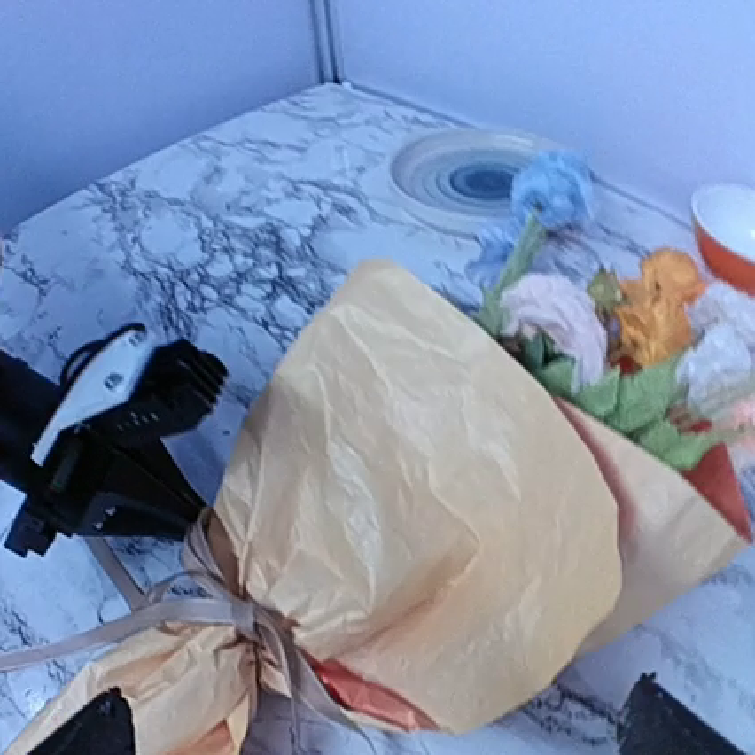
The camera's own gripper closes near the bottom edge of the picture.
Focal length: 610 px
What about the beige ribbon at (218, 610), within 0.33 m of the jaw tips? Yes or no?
Yes

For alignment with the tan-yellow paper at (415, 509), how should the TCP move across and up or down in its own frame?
Right: 0.018 m, down: 0.059 m

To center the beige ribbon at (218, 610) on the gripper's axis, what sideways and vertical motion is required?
Left: 0.066 m, down: 0.095 m

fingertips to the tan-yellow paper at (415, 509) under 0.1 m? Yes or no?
No

